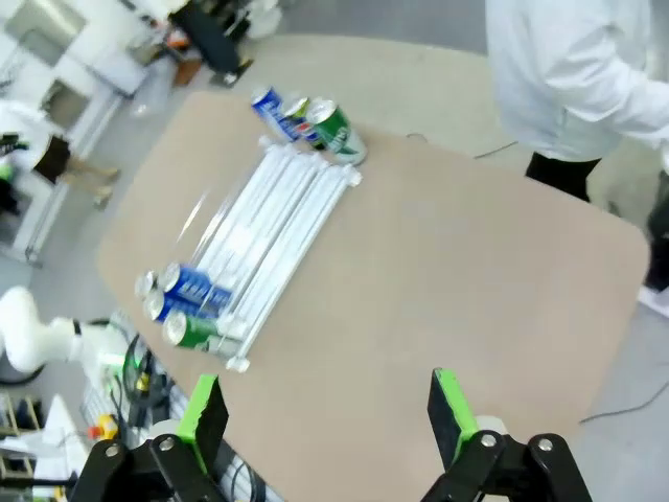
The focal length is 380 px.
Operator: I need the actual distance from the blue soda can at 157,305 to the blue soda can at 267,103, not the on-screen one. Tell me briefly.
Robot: roughly 0.398 meters
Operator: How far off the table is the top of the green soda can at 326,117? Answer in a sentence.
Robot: Its top is 0.132 meters up.
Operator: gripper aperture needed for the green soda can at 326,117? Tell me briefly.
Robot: Probably around 0.048 meters.
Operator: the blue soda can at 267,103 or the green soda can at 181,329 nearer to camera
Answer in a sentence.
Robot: The closer one is the green soda can.
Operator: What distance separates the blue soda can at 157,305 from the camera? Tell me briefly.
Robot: Close to 0.556 meters.
